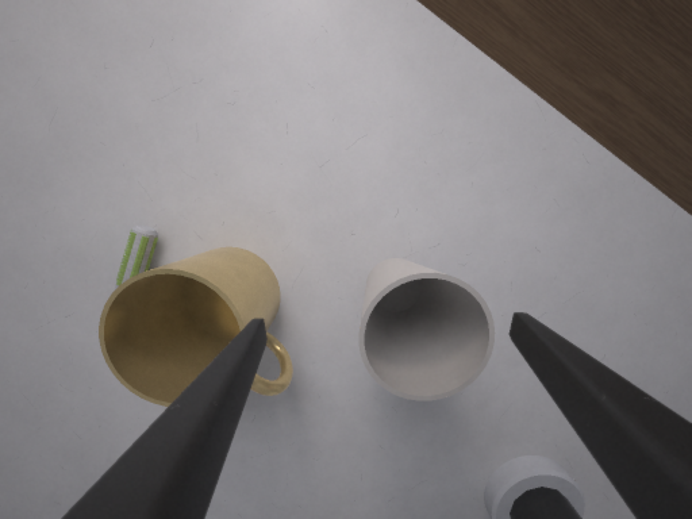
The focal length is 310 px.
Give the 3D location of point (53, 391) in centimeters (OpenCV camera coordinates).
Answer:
(-28.0, 12.6, 29.8)

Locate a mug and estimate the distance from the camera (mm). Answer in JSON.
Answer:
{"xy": [188, 322], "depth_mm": 274}

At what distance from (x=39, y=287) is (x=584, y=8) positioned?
1.598m

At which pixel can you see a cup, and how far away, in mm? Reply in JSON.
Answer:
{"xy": [423, 331], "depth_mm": 237}

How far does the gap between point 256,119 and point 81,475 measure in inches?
15.29

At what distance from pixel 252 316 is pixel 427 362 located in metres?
0.118

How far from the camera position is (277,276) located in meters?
0.279

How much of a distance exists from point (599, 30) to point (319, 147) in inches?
54.69

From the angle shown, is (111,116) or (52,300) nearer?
(111,116)

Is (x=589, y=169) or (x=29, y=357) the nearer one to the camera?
(x=589, y=169)

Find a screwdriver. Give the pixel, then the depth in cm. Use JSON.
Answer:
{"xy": [137, 253], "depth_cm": 25.7}

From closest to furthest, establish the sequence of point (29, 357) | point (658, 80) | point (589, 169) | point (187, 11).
point (187, 11) → point (589, 169) → point (29, 357) → point (658, 80)

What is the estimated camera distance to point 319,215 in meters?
0.270

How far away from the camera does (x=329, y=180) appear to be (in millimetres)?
265

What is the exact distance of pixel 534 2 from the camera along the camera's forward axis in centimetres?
105.5

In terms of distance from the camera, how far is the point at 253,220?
0.271m

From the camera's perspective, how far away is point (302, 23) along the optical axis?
9.64 inches

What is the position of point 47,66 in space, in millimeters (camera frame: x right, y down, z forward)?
(-239, -155, 250)

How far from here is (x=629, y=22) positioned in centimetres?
106.5

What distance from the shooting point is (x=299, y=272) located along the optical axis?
279 millimetres
